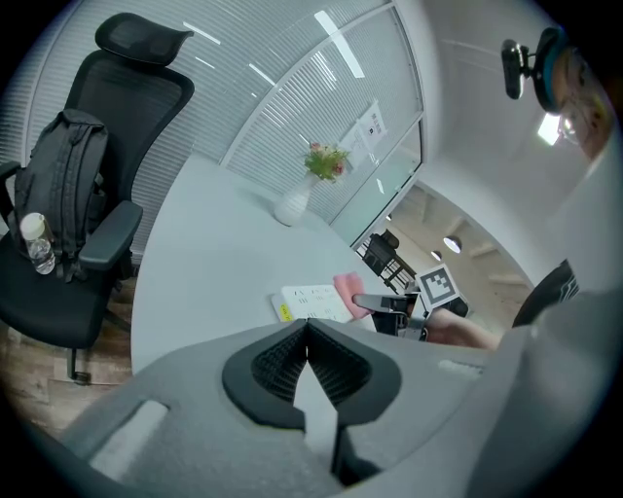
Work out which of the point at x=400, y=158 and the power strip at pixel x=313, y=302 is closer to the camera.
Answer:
Checking the point at x=400, y=158 against the power strip at pixel x=313, y=302, the one with less depth is the power strip at pixel x=313, y=302.
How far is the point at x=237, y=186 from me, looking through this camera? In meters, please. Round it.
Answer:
The point at x=237, y=186 sits 0.52 meters from the camera.
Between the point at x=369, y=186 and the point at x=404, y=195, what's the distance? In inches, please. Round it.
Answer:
Straight-line distance, the point at x=369, y=186 to the point at x=404, y=195: 43 inches.
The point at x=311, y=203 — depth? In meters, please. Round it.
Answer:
The point at x=311, y=203 appears at a camera distance of 1.16 meters.
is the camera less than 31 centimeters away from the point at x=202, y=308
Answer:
yes
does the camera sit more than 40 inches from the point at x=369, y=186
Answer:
yes
